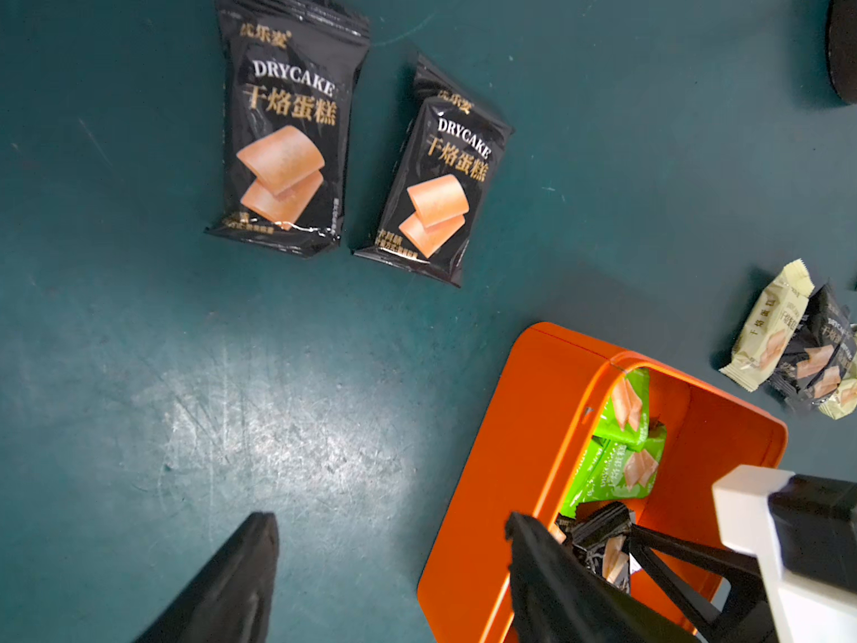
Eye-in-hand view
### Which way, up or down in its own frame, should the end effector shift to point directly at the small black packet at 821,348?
down

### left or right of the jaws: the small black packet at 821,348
right

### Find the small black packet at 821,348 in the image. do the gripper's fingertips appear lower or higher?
lower

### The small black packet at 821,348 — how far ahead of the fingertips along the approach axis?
19.2 centimetres

